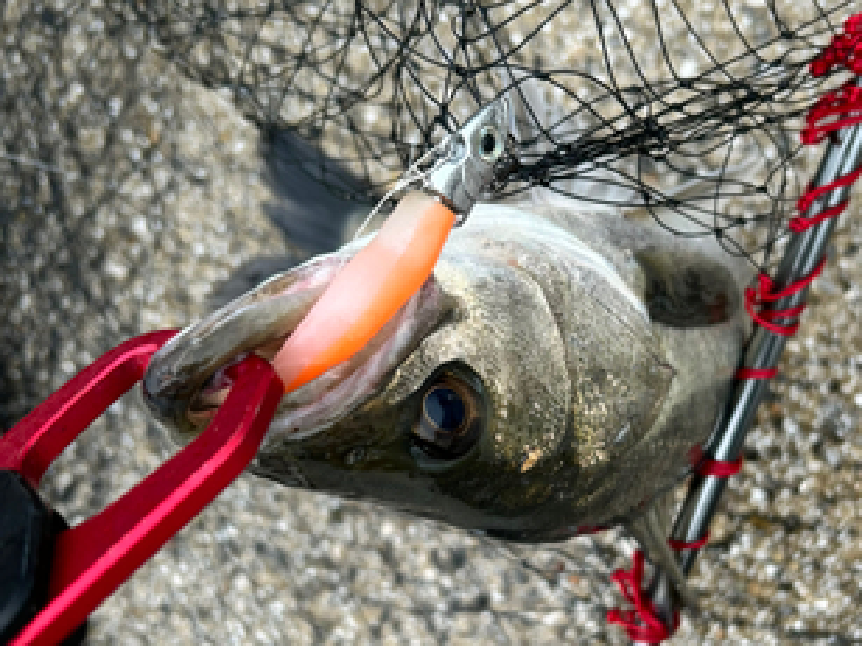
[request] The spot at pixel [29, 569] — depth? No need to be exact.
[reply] 30 centimetres
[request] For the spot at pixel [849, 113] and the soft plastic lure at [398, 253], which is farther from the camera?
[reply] the spot at pixel [849, 113]
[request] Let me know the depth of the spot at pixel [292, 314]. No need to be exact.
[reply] 32 centimetres
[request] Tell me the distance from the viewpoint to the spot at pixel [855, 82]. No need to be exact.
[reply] 48 centimetres
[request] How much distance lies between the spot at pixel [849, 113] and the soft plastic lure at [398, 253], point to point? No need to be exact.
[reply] 21 centimetres
